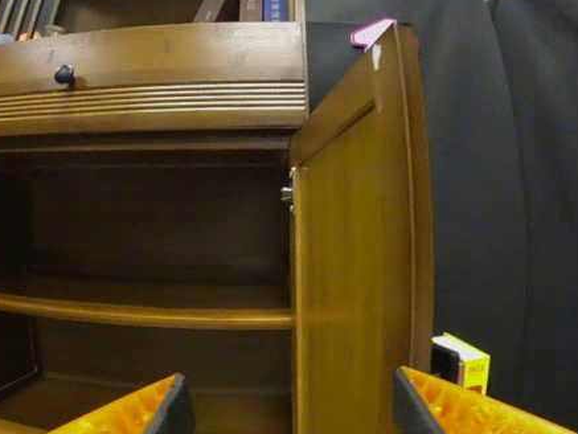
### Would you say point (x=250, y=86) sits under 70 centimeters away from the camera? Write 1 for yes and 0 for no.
1

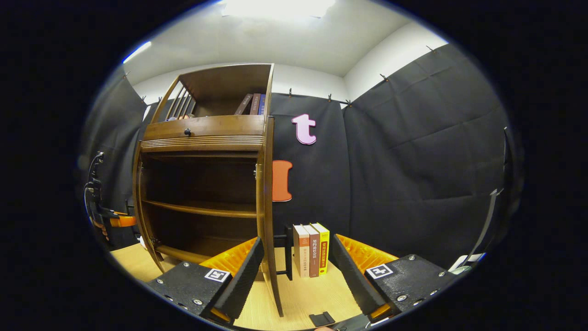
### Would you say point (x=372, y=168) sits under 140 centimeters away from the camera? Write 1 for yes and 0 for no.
1

